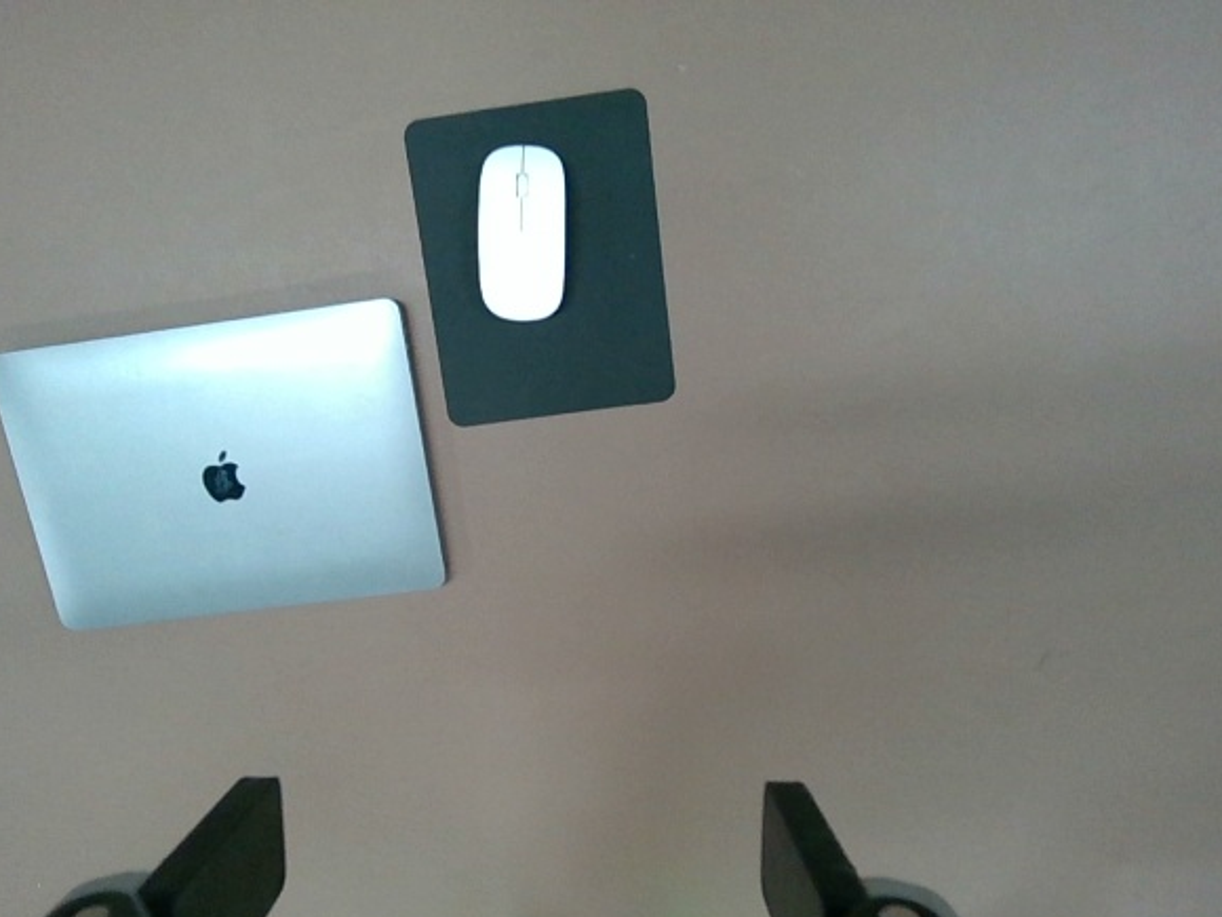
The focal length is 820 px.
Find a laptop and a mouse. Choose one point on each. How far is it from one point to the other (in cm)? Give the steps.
Laptop: pixel (213, 469), depth ≈ 59.7 cm
Mouse: pixel (521, 184), depth ≈ 53.3 cm
Difference in the image plane ≈ 29.4 cm
Depth difference = 59.7 − 53.3 = 6.4 cm
Distance = √(difference in the image plane² + depth difference²) = √(29.4² + 6.4²) = 30.1 cm
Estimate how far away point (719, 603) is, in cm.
62.1
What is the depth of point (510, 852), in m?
0.674
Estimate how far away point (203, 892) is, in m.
0.118
